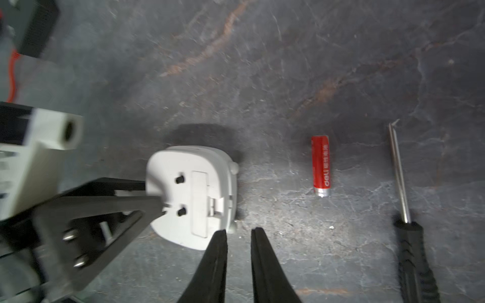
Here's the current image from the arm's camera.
(1) to get to the screwdriver, which way does the gripper go and how far on each axis
Solution: That's 0.124 m right, 0.030 m down and 0.018 m forward.
(2) Would a move to the left bring the gripper in line with the red battery?
Solution: No.
(3) wrist camera: gripper needs up or down to point at the red battery?
Solution: Up, in its own frame.
